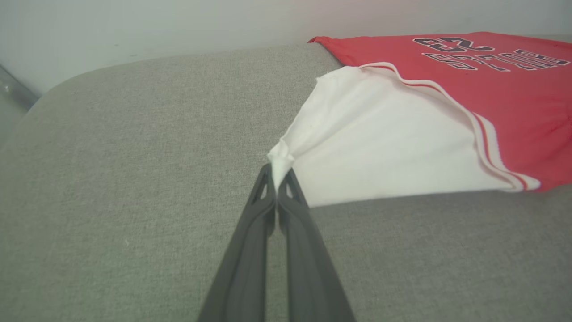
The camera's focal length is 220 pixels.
farthest of the pale wall seen at <156, 22> and point <190, 238> - The pale wall seen at <156, 22>
camera range to point <354, 303> - 13.7 cm
point <363, 281> or point <43, 143> nearer camera - Point <363, 281>
range to point <132, 104> - 25.3 cm
point <501, 265> observed depth - 14.6 cm
the pale wall seen at <156, 22> → point <76, 290> length - 48.5 cm
Euclidean point <354, 303>–point <363, 281> - 1.5 cm
estimated 3D distance, point <190, 238> to point <501, 265> - 22.7 cm
